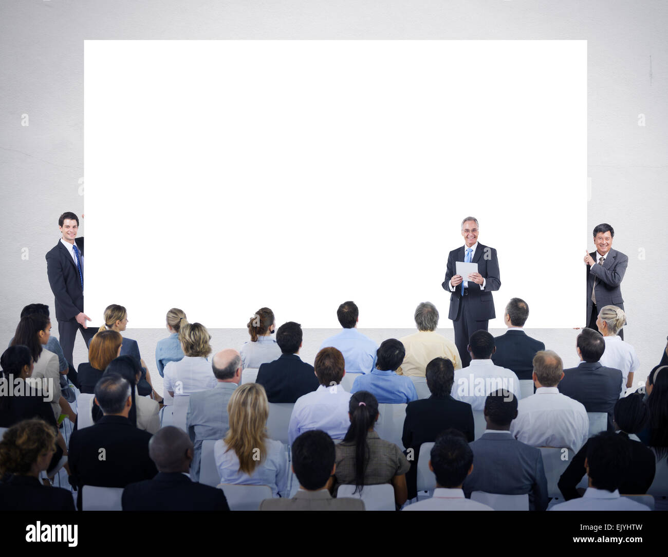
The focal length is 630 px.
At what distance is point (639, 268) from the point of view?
22.1 feet

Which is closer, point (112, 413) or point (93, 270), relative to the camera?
point (112, 413)

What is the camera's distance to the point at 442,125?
638 centimetres

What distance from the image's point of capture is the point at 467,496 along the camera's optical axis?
2.65 meters

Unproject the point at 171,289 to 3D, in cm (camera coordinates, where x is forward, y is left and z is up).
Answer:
(647, 166, -11)

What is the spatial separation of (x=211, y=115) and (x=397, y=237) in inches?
88.2

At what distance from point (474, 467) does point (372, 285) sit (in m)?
3.98

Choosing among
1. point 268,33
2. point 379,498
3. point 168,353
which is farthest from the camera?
point 268,33

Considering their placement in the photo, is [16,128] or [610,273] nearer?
[610,273]

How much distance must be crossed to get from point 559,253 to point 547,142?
1.12 m

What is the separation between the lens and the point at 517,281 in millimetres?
6465

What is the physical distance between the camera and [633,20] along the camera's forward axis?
21.7ft

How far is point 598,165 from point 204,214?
4147mm

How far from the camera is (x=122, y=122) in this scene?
6387mm

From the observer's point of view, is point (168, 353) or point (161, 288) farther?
point (161, 288)

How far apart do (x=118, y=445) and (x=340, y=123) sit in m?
4.55

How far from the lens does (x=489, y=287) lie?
546cm

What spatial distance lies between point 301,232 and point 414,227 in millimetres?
1154

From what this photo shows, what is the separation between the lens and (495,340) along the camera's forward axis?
4156 millimetres

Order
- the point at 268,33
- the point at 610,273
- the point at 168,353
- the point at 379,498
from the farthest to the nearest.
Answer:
the point at 268,33 > the point at 610,273 > the point at 168,353 > the point at 379,498

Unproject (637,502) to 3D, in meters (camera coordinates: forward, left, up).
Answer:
(2.26, -1.08, -0.80)

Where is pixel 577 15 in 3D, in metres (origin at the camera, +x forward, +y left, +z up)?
(6.52, -2.50, 2.71)
